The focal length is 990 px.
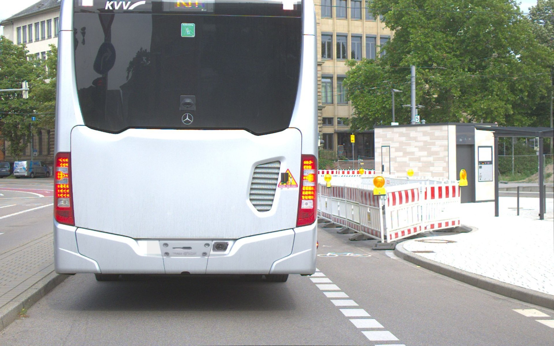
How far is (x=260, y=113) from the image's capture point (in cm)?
918

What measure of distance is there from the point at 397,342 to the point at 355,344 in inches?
15.5

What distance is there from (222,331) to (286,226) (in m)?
1.15

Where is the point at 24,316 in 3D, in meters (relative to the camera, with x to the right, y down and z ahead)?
(-2.36, 1.37, 9.29)

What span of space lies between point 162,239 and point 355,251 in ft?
27.6

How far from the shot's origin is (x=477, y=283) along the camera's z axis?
12.5 meters

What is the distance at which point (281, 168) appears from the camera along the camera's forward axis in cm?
923

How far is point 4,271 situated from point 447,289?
5594mm

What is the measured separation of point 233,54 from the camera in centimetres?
913

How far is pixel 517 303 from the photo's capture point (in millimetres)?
10888

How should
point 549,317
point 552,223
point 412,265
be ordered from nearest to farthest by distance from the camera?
point 549,317 → point 412,265 → point 552,223

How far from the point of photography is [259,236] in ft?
30.1

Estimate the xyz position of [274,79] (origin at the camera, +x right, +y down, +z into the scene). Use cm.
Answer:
(-1, -84, 923)

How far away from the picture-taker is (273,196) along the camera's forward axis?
9.22m

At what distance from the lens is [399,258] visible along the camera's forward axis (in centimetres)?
1600

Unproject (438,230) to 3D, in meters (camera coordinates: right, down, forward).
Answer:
(3.25, 1.20, 19.72)

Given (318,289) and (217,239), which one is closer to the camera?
(217,239)

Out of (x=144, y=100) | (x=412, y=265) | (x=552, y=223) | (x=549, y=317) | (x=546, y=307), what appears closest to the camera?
(x=144, y=100)

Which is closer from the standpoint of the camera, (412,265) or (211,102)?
(211,102)

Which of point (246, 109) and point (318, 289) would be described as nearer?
point (246, 109)

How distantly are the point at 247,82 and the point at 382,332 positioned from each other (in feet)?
8.52

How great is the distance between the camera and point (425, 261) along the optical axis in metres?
15.0

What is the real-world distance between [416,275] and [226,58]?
5.65m
